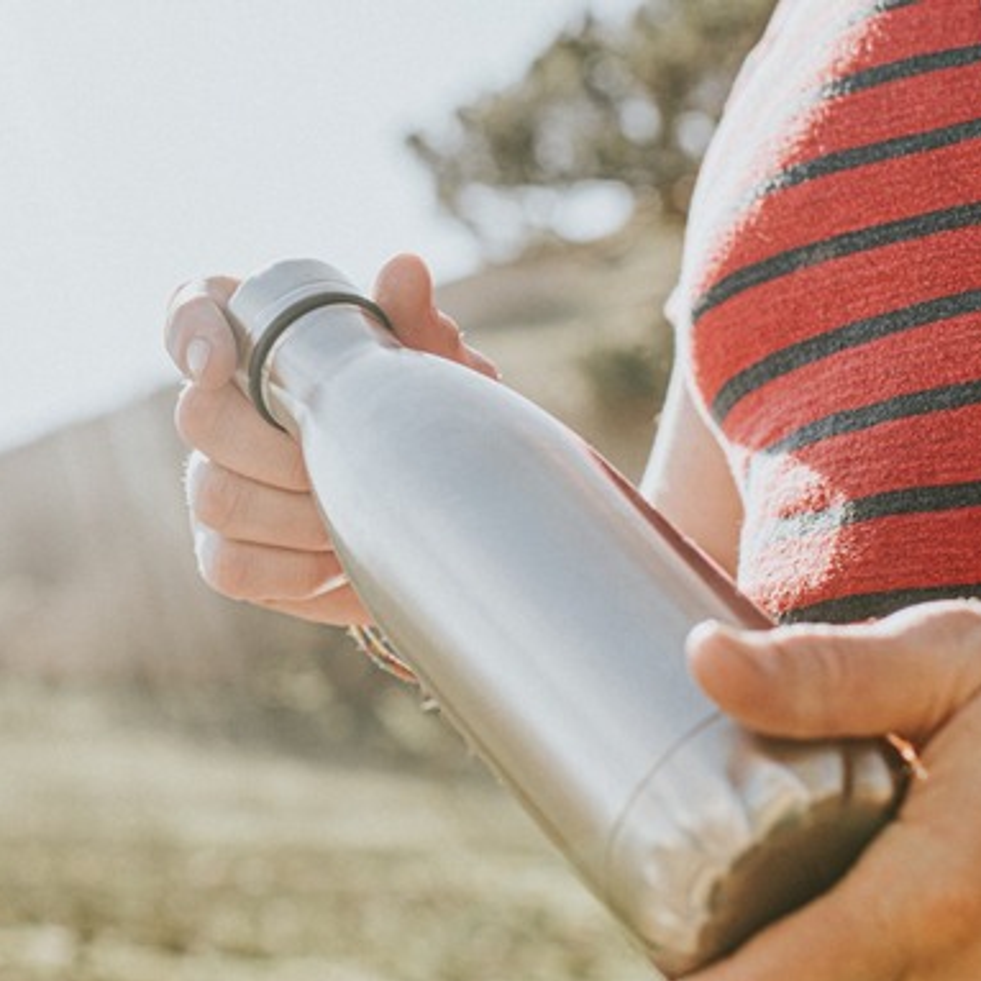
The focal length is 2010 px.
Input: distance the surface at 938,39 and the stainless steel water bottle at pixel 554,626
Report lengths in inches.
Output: 10.9 inches
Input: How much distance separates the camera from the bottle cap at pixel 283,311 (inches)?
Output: 24.8 inches
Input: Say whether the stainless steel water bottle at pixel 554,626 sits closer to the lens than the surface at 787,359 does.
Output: yes
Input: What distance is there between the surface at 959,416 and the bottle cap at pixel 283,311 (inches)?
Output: 8.3 inches
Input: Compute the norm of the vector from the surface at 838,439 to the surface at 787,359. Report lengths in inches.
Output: 1.8 inches
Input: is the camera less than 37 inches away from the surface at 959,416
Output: yes
